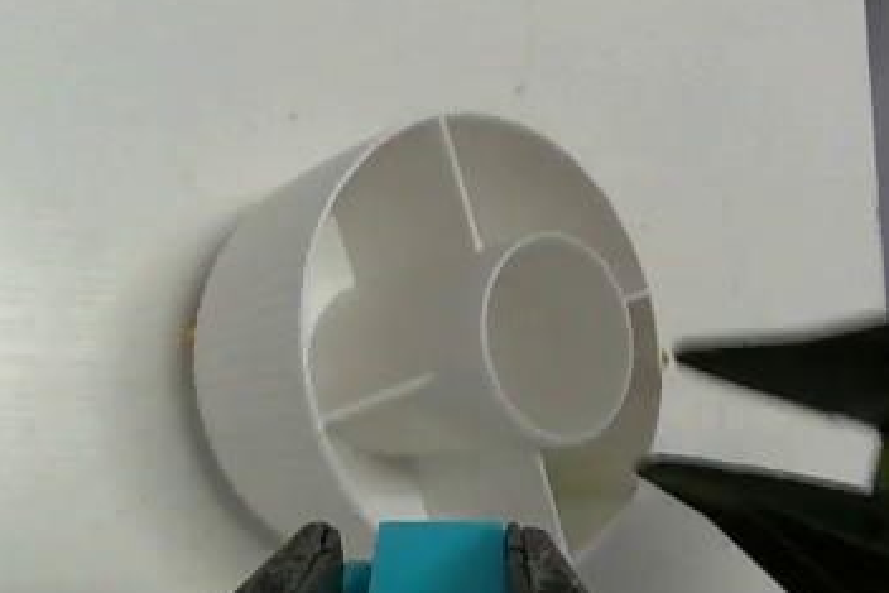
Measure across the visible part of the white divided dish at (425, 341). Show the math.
Actual size ≈ 15.9 cm
Edges: (198, 331), (655, 337)
Apparent size = √((655 − 198)² + (337 − 331)²) = 457 px
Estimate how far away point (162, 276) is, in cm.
33.9
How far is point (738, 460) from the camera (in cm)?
54.1
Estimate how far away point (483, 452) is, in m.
0.307
